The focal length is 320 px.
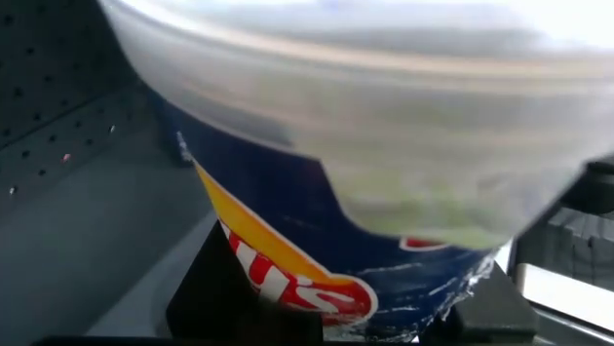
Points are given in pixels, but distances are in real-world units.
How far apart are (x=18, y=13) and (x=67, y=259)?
190mm

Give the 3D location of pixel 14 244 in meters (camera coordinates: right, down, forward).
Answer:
(-0.245, 0.060, 0.262)

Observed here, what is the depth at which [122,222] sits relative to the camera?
0.28m

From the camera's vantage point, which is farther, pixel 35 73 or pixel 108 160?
pixel 108 160

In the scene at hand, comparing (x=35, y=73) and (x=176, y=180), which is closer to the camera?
(x=35, y=73)

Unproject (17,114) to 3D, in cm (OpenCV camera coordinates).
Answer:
(-23.8, -4.8, 25.8)

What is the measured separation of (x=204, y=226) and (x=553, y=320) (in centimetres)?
42.1

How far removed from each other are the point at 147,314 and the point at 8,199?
0.574 ft

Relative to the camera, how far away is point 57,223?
0.28 m

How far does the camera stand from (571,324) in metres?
0.37

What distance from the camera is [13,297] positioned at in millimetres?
231

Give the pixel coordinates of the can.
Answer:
(317, 241)

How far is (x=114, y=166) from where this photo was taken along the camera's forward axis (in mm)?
327

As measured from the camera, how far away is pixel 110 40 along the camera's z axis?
297 mm

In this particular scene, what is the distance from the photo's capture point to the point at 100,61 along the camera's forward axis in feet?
0.97

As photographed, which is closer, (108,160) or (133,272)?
(133,272)

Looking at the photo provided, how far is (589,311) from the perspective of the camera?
1.231 ft

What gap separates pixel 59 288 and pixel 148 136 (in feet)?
0.58
